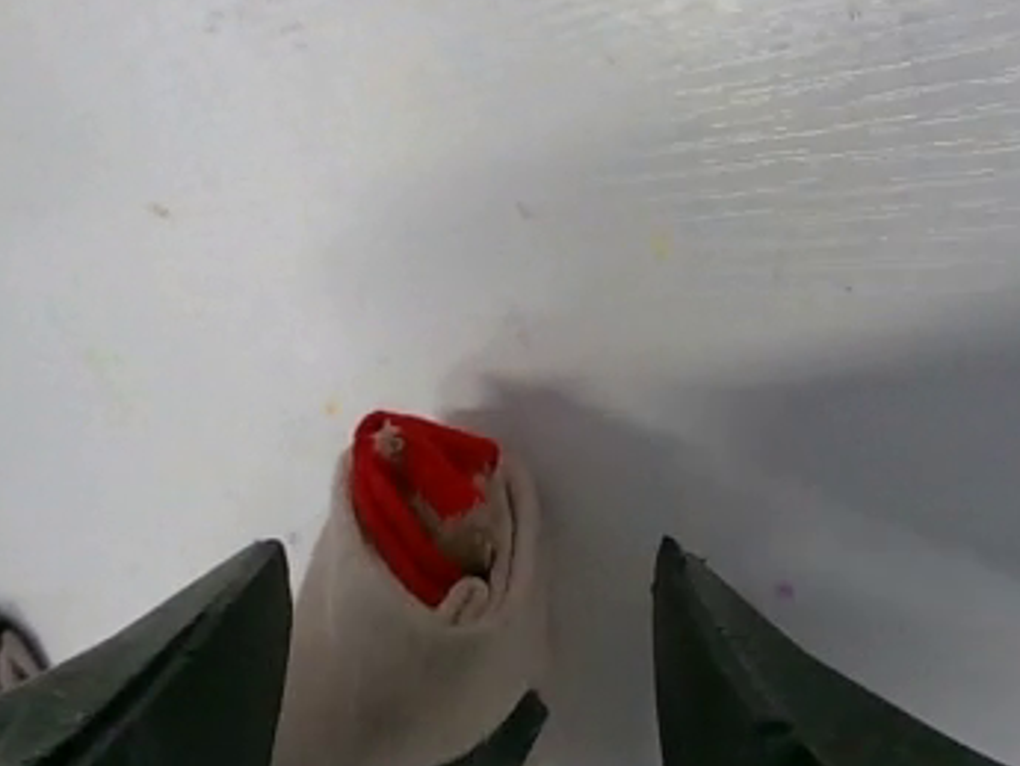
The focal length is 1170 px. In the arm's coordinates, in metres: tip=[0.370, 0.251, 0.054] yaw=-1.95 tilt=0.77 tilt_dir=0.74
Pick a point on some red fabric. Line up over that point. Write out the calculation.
Red fabric: pixel (421, 468)
Spot straight below the gripper: (657, 444)
Error right in the image ≈ -0.024 m
Error up in the image ≈ -0.001 m
Image right, in the arm's axes = (cos(yaw), sin(yaw)) = (cos(-1.95), sin(-1.95)) = (-0.370, -0.929)
Image up, in the arm's axes = (-sin(yaw), cos(yaw)) = (0.929, -0.370)
Move = error right × image right + error up × image up = -0.024 × (-0.370, -0.929) + (-0.001) × (0.929, -0.370) = (0.008, 0.023) m
Goal = tip + move = (0.370, 0.251) + (0.008, 0.023) = (0.378, 0.274) m
Length of the move = √(0.008² + 0.023²) = 0.024 m
Lined up already (within 0.02 m)? 0.024 ≥ 0.02, so no
